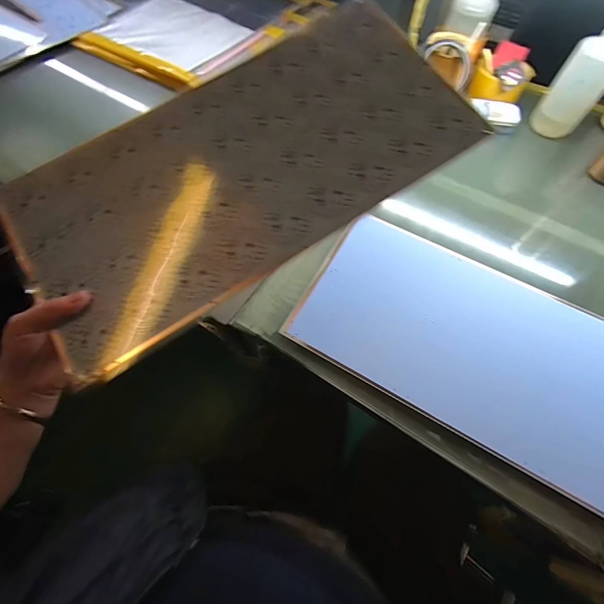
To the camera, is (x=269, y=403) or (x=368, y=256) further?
(x=269, y=403)

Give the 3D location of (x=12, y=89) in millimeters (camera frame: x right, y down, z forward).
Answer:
(-637, -467, 691)

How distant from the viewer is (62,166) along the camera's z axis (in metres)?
0.345

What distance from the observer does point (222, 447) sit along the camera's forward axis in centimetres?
60.2

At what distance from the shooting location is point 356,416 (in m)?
0.605

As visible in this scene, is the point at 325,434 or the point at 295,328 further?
the point at 325,434

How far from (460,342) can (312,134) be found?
0.330 m

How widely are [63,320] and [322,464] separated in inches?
18.69

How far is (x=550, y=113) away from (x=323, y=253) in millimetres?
528

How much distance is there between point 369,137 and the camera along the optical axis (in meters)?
0.341

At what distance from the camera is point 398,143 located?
341mm

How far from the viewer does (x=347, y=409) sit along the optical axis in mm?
613

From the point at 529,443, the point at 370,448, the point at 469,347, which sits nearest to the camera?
the point at 529,443

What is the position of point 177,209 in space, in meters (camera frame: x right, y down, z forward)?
(-0.128, -0.095, 0.330)

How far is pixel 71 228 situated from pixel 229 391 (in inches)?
15.15

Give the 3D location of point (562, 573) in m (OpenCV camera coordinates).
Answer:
(0.325, 0.337, 0.430)

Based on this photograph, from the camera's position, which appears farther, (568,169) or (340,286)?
(568,169)

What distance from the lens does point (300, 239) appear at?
31.5cm

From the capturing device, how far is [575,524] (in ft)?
1.185

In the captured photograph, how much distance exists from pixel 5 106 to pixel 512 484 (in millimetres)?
1105

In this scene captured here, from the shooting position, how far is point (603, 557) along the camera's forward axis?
350mm

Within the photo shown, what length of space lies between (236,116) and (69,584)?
0.391m

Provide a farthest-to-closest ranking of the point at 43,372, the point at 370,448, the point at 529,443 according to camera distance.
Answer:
the point at 370,448 → the point at 529,443 → the point at 43,372
